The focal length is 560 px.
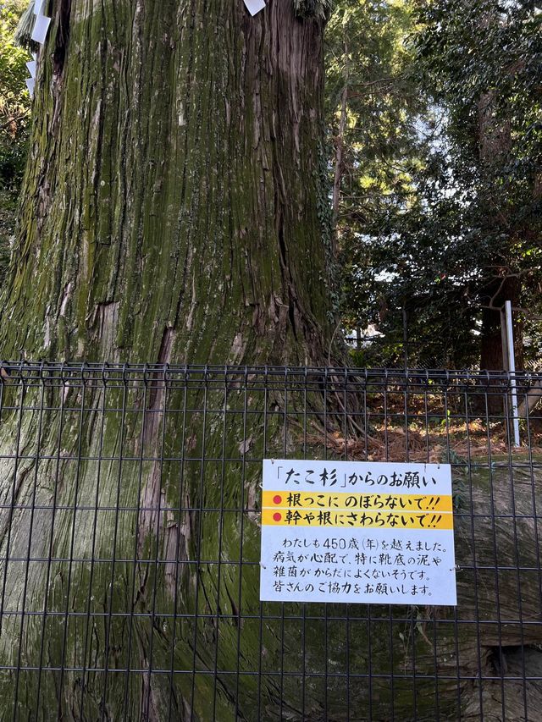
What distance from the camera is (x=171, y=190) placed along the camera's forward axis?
337 centimetres

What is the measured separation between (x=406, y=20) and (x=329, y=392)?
38.5 ft

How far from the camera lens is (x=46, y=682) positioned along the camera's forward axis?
256 cm

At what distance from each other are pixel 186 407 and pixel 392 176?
35.2 ft

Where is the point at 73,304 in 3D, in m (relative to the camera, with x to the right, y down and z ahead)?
(-1.13, -0.33, 3.19)

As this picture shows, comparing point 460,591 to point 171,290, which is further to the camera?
point 171,290

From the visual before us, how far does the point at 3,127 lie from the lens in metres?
9.29

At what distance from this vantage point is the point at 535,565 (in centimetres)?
265

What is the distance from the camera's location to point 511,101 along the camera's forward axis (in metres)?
7.20

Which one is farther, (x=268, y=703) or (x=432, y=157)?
(x=432, y=157)

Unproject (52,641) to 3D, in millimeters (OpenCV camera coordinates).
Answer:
(-1021, 1307, 2596)

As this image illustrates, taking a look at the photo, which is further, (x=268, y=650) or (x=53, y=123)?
(x=53, y=123)

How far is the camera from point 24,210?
12.0 ft

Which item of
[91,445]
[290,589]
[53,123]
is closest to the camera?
[290,589]

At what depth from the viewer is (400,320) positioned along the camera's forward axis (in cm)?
1003

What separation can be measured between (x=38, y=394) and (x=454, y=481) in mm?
2210

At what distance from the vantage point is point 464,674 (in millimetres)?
2607

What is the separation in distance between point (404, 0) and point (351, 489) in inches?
532

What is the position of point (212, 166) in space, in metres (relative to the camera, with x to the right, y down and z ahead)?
(-0.37, -1.21, 3.46)

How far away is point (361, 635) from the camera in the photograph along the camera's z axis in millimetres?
2527

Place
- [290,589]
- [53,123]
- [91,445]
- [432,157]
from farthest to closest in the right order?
[432,157] > [53,123] > [91,445] > [290,589]

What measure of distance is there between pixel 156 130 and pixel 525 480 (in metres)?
2.90

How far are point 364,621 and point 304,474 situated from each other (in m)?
0.73
